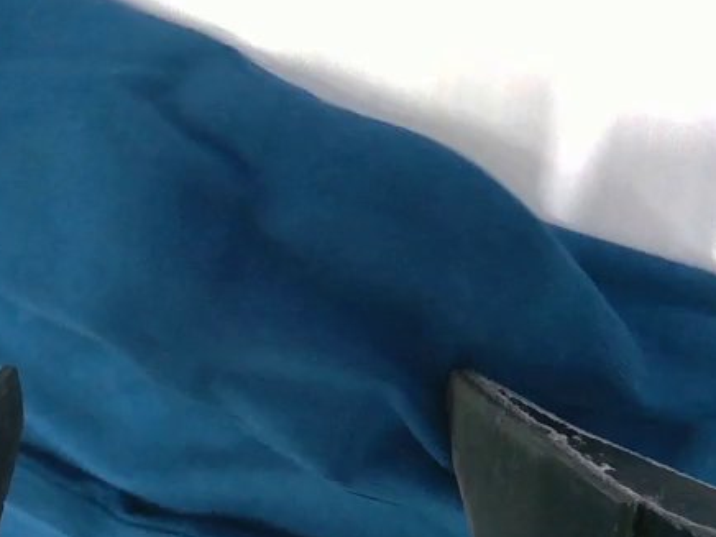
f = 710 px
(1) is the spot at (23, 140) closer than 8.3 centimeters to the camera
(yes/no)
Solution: No
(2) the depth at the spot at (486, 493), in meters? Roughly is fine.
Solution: 0.13 meters
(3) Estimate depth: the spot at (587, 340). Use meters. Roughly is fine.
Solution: 0.14 meters
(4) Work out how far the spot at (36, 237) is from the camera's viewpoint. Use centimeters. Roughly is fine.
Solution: 16 centimeters
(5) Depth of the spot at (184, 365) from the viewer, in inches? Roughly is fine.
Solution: 6 inches
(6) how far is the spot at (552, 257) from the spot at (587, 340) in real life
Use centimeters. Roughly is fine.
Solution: 2 centimeters
